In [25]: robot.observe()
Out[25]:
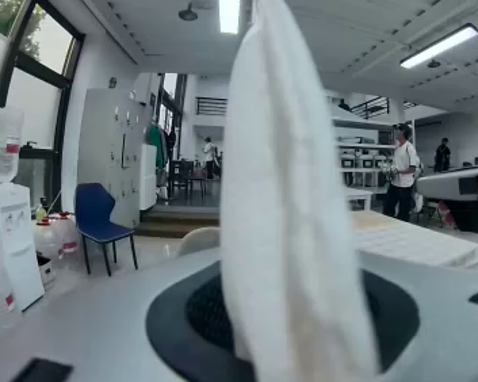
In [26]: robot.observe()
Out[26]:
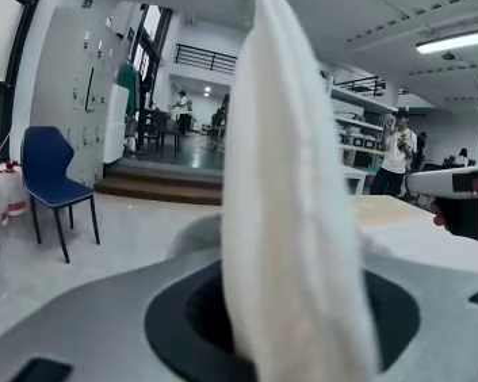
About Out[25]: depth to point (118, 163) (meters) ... 2.32
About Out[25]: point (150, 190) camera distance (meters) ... 3.31
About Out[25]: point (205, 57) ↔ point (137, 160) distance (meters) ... 2.02
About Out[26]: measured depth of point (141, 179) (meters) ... 2.62
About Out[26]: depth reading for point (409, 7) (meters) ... 1.25
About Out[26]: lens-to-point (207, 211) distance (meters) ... 2.46
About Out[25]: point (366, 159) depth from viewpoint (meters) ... 3.13
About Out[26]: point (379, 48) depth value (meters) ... 2.46
